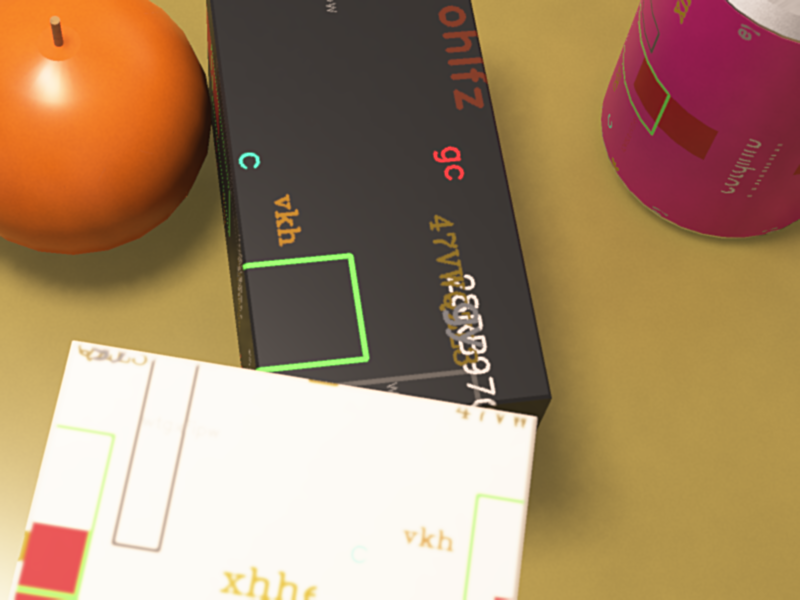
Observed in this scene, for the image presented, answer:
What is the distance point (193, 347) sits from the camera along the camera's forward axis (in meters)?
0.46

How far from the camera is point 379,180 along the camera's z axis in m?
0.41

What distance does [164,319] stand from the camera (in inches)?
18.35

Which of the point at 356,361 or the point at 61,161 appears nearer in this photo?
the point at 356,361

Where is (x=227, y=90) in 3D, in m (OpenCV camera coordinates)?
(-0.044, -0.053, 0.415)

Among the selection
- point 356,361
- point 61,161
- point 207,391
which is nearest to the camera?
point 207,391

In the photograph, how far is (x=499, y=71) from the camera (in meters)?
0.51

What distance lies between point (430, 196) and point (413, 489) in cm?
17.9

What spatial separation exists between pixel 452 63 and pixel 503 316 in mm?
73

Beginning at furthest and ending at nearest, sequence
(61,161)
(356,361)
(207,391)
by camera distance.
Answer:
1. (61,161)
2. (356,361)
3. (207,391)

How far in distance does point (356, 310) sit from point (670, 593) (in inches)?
4.97

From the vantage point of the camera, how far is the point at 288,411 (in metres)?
0.24

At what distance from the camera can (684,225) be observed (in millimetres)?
487

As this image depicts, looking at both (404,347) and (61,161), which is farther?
(61,161)

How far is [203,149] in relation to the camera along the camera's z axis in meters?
0.45

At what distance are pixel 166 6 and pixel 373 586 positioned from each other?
318mm

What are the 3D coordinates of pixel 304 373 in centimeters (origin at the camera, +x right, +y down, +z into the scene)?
(-2.3, 1.7, 38.5)

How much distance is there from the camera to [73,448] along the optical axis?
0.772 feet

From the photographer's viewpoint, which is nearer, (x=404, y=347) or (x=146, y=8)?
(x=404, y=347)

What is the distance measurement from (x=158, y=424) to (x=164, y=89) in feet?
0.67

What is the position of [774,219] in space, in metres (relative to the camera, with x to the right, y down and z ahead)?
(0.111, -0.024, 0.482)

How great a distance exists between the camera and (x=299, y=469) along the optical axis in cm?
23.7

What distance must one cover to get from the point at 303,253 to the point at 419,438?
0.533 feet
